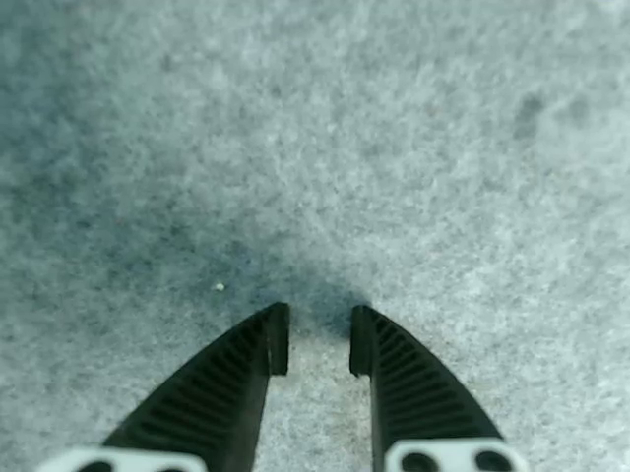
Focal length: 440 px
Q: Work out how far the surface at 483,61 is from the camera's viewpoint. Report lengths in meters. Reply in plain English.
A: The surface at 483,61 has a depth from the camera of 0.096 meters.
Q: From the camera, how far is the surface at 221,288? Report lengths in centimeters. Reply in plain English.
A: The surface at 221,288 sits 11.6 centimeters from the camera.
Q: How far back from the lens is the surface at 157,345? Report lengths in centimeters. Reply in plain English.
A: The camera is separated from the surface at 157,345 by 12.2 centimeters.
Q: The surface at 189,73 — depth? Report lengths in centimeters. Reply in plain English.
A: The surface at 189,73 is at a depth of 9.4 centimeters.
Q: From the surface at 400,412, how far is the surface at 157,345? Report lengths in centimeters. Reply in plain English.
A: The estimated distance from the surface at 157,345 to the surface at 400,412 is 7.1 centimeters.
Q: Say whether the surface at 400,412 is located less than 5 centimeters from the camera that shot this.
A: No.
